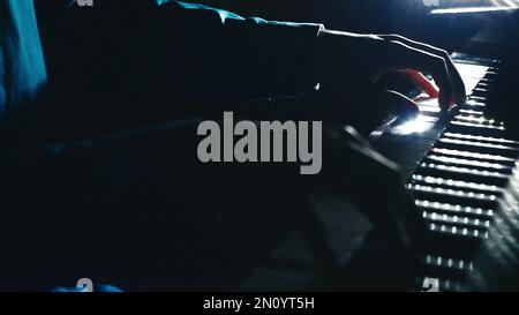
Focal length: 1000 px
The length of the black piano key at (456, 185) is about 85mm.
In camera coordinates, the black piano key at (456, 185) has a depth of 935mm.
